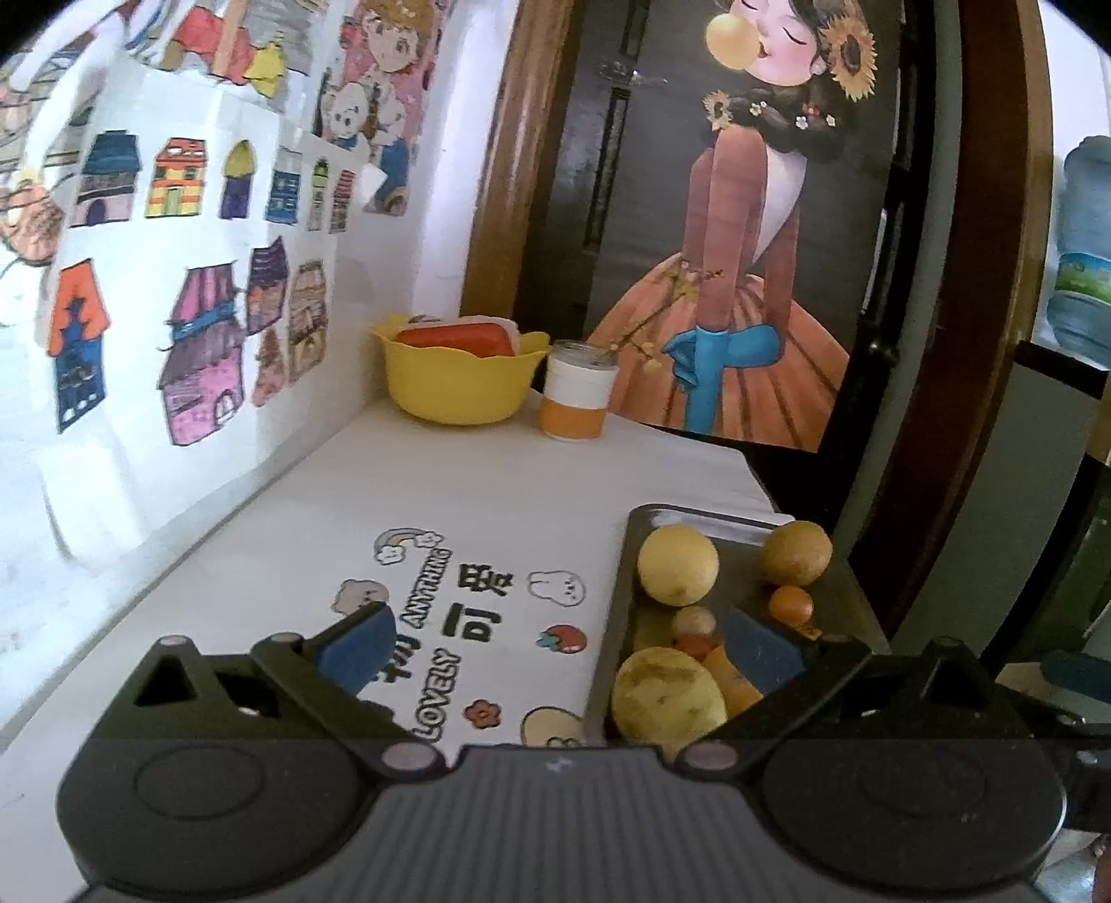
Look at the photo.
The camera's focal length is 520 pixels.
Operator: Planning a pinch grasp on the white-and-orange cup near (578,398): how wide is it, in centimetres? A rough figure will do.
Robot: Maybe 8 cm.
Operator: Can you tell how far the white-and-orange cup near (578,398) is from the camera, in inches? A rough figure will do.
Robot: I'd estimate 23 in.
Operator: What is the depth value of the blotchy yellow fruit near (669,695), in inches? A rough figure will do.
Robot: Depth: 8 in.
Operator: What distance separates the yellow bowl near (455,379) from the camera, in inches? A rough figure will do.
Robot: It's 20 in away.
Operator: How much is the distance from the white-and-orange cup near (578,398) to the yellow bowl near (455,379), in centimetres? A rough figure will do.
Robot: I'd say 14 cm.
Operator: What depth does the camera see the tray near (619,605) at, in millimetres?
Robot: About 327 mm from the camera.
